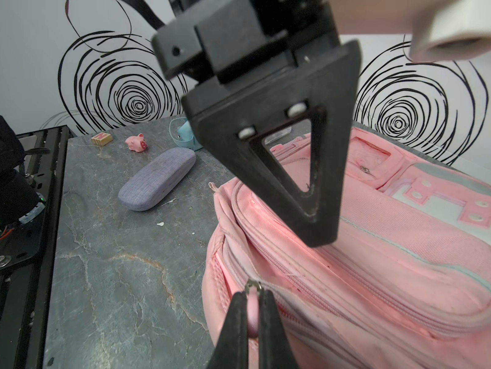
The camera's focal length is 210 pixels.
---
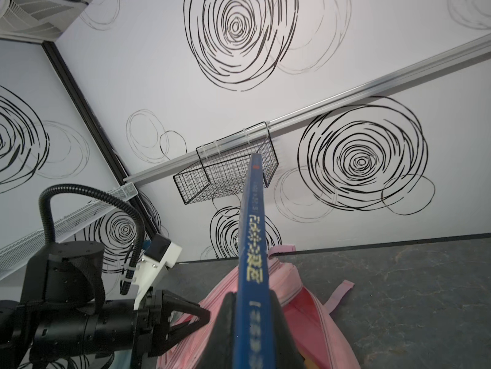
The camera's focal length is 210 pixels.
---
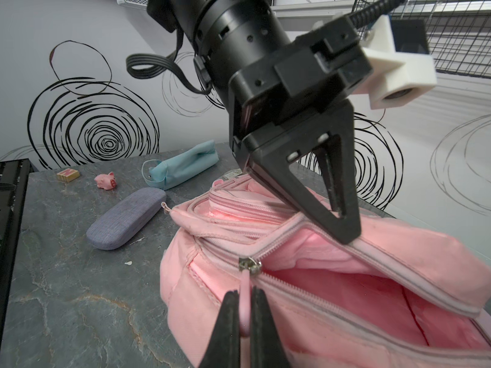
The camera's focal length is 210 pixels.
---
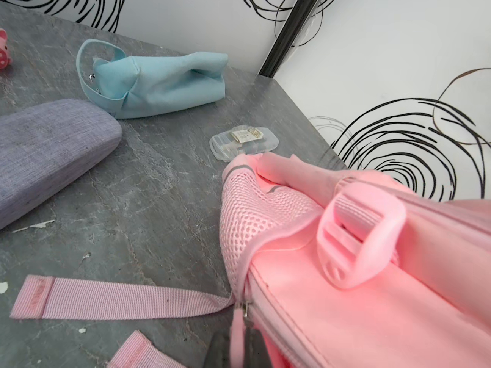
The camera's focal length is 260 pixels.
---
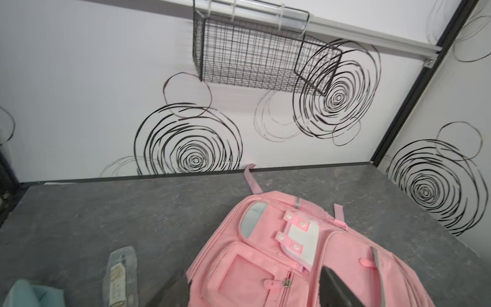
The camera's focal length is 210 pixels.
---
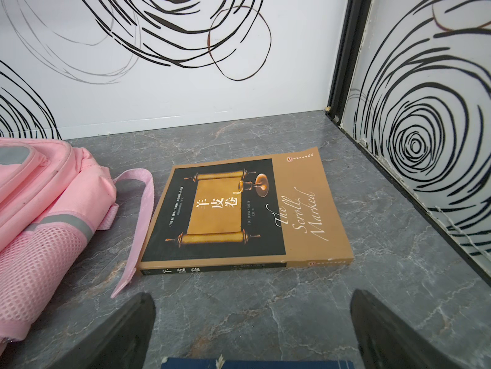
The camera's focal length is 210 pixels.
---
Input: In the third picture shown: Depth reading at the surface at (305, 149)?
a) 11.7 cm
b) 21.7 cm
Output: a
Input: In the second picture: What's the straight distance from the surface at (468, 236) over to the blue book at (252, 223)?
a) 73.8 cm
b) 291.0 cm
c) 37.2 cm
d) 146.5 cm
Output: a
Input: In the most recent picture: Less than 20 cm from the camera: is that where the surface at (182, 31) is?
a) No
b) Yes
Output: a
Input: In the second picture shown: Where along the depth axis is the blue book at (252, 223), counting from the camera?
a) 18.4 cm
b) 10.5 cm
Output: b
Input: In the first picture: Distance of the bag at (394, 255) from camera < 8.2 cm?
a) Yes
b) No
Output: b
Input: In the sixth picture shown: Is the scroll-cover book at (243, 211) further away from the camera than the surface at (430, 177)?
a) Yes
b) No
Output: b
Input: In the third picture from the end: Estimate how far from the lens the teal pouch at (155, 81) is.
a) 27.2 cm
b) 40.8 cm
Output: a
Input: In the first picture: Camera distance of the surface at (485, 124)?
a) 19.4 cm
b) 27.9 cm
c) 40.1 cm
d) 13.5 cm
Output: c
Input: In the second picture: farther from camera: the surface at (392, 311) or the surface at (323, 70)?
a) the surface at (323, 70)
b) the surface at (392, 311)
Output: a
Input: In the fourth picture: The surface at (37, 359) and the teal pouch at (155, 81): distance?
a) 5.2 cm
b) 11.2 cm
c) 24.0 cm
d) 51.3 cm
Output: c
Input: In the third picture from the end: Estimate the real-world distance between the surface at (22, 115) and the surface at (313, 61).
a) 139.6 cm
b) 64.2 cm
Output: b
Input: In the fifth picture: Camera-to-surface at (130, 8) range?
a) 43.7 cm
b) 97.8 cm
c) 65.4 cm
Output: a
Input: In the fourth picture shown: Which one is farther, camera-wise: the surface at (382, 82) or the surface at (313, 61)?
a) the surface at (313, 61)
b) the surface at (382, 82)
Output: a
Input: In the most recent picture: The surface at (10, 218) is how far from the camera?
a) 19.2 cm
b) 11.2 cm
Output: a
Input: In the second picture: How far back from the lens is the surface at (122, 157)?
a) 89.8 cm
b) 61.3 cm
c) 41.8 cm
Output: a
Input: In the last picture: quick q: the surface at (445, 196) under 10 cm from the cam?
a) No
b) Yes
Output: a
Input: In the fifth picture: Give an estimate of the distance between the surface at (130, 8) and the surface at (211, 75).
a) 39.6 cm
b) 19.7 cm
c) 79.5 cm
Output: b
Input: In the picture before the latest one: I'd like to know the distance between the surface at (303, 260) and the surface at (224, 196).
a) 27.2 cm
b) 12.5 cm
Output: a
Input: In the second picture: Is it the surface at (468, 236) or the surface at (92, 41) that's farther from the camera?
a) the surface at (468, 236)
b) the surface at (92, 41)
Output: b
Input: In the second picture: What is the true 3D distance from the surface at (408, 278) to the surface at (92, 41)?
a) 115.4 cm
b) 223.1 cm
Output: a
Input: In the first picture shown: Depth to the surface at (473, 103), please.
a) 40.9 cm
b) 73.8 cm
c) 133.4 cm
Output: a
